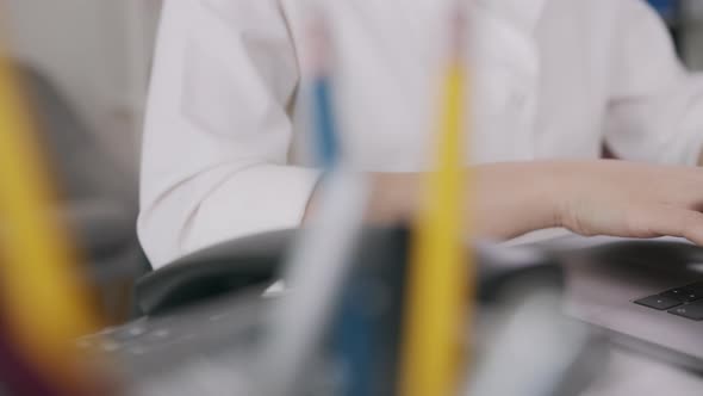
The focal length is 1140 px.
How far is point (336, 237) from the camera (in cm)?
39.2
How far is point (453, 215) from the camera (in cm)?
39.5
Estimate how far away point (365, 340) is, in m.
0.406
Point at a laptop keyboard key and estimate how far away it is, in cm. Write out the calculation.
Location: (659, 302)
Edges: (635, 301), (680, 302)
Size in pixels = √((680 − 635)² + (302 − 301)²) = 45 px
Physical size ≈ 2.8 cm
Distance from the camera = focal length × physical size / size in pixels = 1140 × 2.8 / 45 = 70.9 cm
